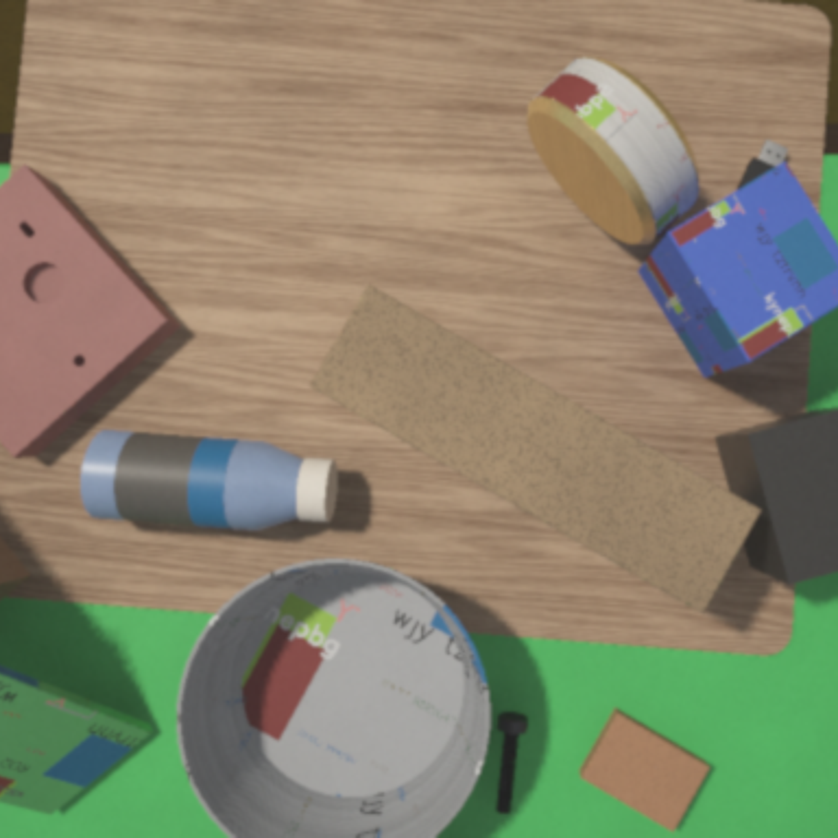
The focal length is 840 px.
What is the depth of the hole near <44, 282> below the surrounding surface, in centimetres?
0.5
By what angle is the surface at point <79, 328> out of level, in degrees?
0
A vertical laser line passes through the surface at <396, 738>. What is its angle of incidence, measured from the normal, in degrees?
0
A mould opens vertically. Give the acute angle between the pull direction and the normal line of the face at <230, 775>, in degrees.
77
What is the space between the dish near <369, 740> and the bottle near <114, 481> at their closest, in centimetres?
2.0
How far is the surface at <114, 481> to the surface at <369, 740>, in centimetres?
17.4
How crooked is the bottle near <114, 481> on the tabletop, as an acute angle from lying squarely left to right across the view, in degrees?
4
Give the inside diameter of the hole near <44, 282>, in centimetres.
2.0
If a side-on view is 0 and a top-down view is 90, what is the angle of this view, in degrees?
84
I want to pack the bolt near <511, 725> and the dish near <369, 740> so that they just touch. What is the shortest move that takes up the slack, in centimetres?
1.6
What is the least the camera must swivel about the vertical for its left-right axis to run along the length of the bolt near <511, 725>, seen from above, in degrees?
84
